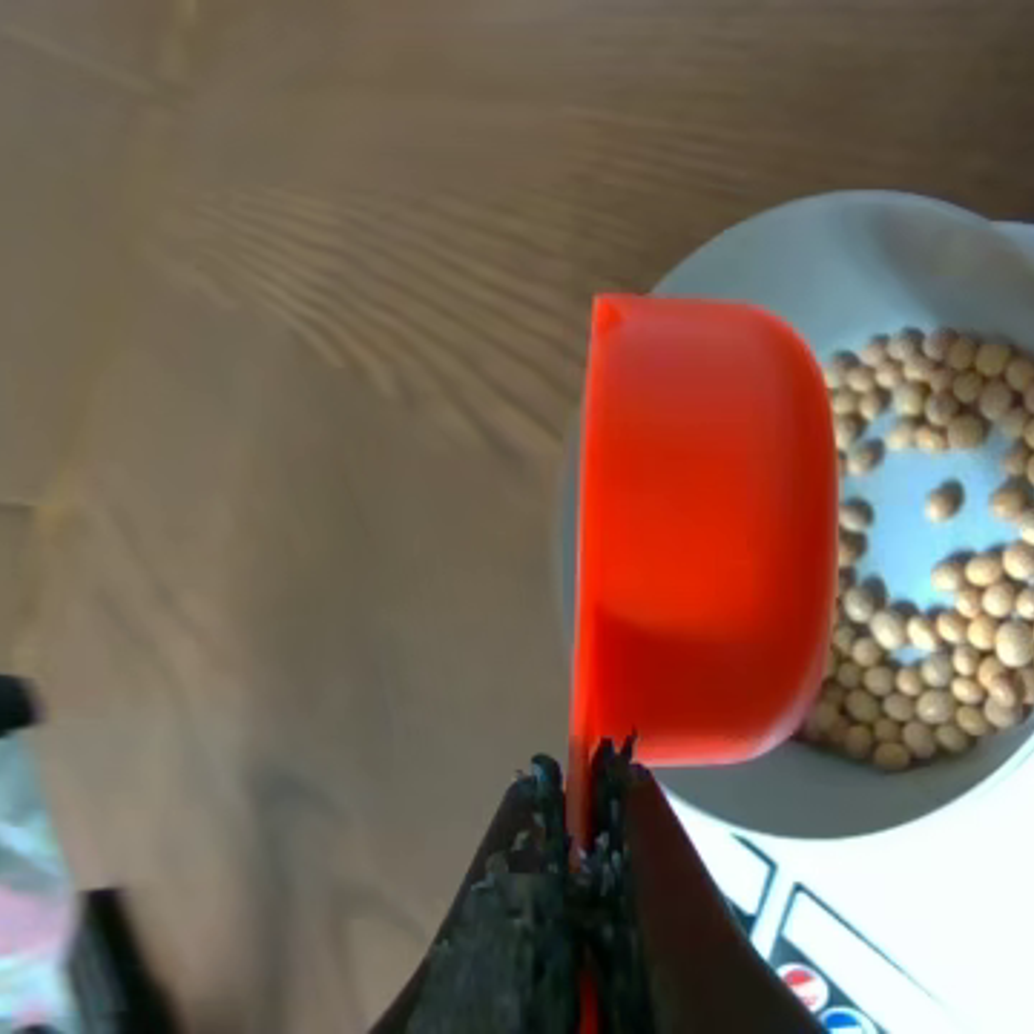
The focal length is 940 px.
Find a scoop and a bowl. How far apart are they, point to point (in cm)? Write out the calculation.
Scoop: pixel (708, 492), depth ≈ 10.2 cm
Bowl: pixel (865, 262), depth ≈ 18.4 cm
Gap across the image ≈ 6.5 cm
Depth gap = 18.4 - 10.2 = 8.2 cm
Straight-line distance = √(gap across the image² + depth gap²) = √(6.5² + 8.2²) = 10.5 cm
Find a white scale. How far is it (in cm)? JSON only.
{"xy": [1026, 914], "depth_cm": 18.7}
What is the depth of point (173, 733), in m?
0.582
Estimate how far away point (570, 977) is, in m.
0.073
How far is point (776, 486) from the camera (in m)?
0.104
